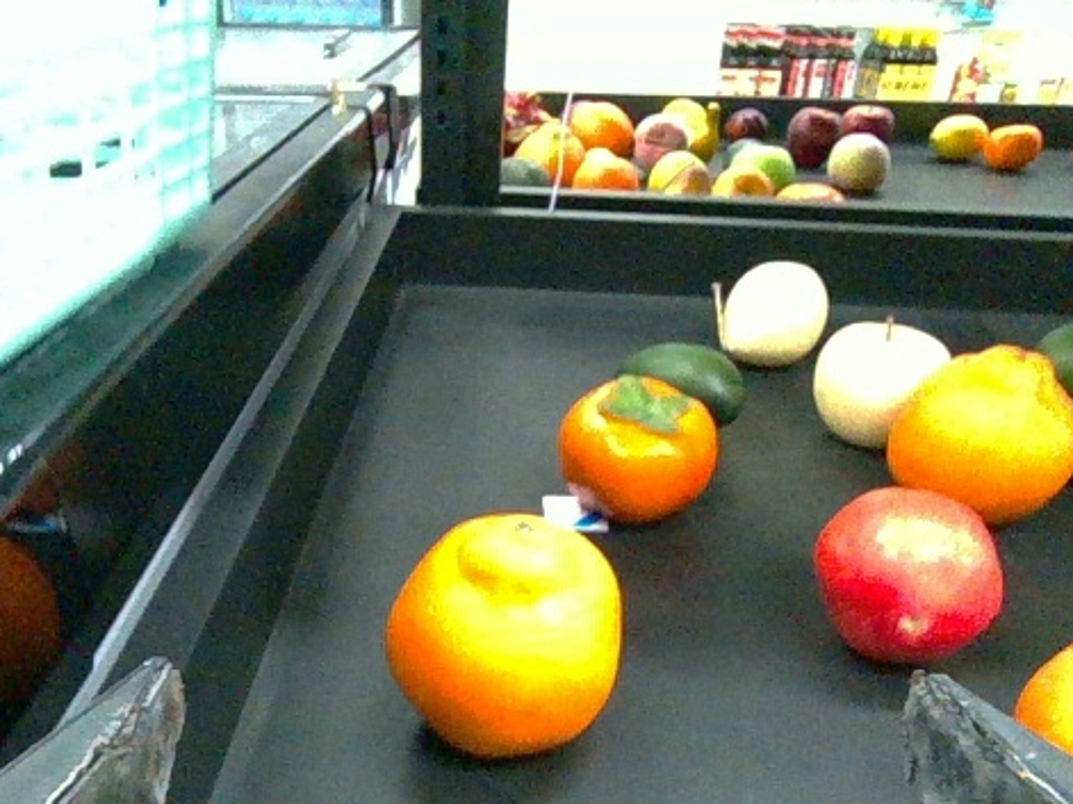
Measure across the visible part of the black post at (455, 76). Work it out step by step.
True size ≈ 7.3 cm
Edges: (423, 76), (502, 78)
Apparent size = √((502 - 423)² + (78 - 76)²) = 79 px
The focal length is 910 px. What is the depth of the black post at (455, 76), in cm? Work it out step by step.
Depth = focal length · true size / apparent size = 910 · 7.3 / 79 = 84.1 cm
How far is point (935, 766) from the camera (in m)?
0.094
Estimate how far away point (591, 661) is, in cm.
35.9
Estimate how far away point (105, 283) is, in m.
0.337
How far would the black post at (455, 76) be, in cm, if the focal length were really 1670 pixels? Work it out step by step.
Depth = focal length · true size / apparent size = 1670 · 7.3 / 79 = 154.3 cm
